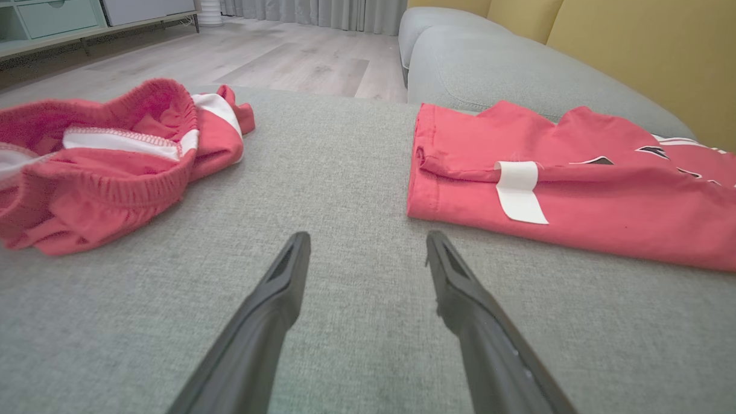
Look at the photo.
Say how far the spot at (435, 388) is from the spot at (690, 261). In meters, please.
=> 0.181 meters
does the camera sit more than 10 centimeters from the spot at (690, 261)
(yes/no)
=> yes
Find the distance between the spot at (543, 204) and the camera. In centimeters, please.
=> 19.4 centimeters
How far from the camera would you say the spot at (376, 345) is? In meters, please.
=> 0.129 meters
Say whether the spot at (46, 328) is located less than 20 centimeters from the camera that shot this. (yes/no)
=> yes
